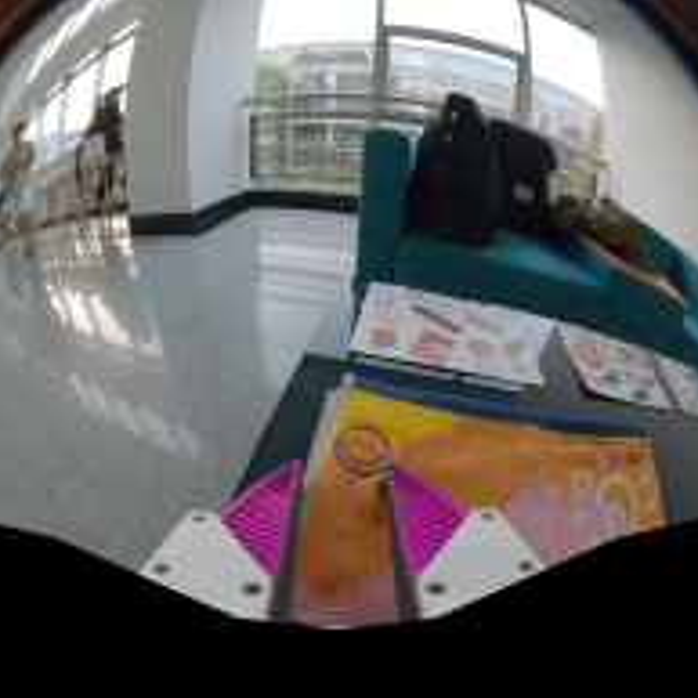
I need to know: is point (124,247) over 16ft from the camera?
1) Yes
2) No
2
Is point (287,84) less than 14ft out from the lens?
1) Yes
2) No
1
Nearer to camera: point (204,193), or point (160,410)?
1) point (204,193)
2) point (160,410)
2
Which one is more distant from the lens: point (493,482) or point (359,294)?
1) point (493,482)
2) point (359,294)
2
